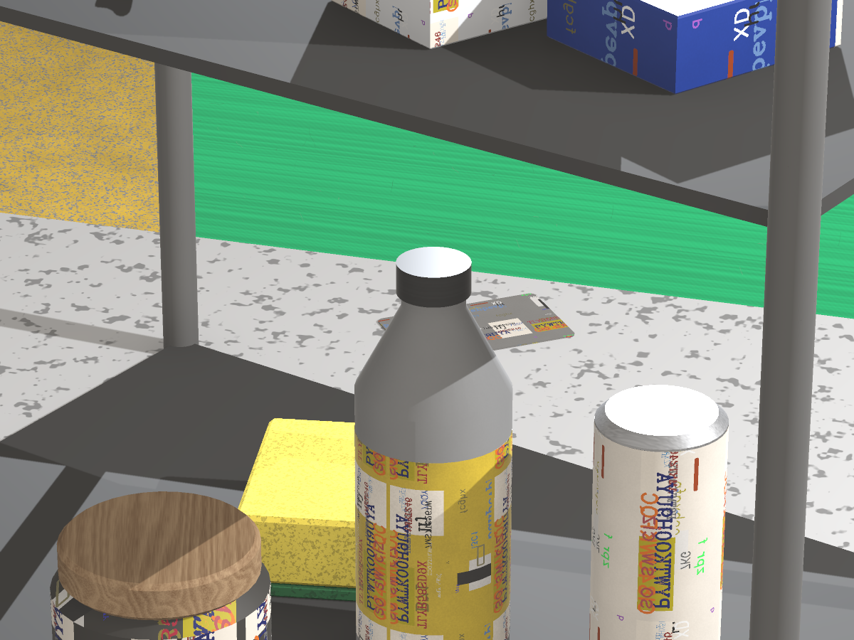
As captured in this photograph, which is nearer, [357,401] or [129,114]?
[357,401]

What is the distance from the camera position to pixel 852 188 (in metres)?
1.26

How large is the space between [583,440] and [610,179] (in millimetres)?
494

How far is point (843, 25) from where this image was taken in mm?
1386

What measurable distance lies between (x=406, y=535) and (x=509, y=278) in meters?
0.44

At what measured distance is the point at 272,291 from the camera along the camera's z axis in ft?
6.22

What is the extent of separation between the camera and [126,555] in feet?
4.38

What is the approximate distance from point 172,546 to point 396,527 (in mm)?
170

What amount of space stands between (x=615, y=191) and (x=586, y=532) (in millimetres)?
607

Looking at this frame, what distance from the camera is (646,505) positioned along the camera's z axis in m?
1.45

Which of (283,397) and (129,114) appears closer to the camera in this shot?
(283,397)

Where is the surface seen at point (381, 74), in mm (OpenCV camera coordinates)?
(-17, -89, 1341)

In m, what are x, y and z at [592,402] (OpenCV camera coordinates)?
(0.079, 0.040, 1.783)

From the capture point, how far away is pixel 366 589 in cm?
151.9

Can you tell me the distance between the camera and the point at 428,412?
4.820 ft

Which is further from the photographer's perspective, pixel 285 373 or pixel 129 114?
pixel 129 114

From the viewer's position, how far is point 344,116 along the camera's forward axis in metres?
2.27

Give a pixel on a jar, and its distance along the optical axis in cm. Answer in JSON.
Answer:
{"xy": [161, 572], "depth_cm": 132.5}
